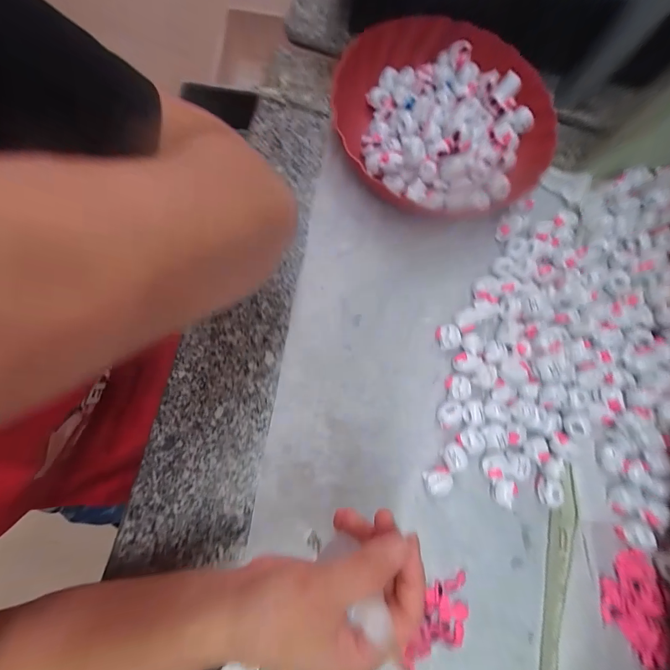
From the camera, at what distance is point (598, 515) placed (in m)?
0.288

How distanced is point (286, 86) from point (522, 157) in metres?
0.297

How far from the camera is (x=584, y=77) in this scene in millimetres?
383

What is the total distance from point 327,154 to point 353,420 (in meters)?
0.304

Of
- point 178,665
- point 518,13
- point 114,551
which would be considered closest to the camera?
point 178,665

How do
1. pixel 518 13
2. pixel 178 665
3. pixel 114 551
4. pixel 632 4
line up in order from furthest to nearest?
pixel 518 13, pixel 632 4, pixel 114 551, pixel 178 665

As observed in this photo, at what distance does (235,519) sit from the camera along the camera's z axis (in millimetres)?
281

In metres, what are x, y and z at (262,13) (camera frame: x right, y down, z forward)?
(-0.248, -1.099, 1.069)

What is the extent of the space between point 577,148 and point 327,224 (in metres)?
0.355

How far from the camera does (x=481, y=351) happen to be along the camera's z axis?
326 millimetres

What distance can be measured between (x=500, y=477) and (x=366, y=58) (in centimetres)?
46.4

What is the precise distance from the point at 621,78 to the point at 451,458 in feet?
1.678

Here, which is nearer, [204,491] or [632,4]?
[204,491]

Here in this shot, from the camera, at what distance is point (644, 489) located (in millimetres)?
291

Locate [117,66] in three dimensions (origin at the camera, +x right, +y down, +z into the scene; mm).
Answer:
(-105, -130, 150)

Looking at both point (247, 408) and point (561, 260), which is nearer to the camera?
point (247, 408)

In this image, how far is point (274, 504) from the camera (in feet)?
0.936

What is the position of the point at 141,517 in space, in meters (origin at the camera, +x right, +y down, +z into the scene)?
(-0.172, 0.161, 0.275)

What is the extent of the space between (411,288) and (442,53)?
296 millimetres

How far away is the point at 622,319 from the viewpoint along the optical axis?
1.095 ft

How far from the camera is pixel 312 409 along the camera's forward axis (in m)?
0.310

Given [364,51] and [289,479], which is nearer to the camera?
[289,479]

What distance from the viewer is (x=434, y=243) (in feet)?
1.128
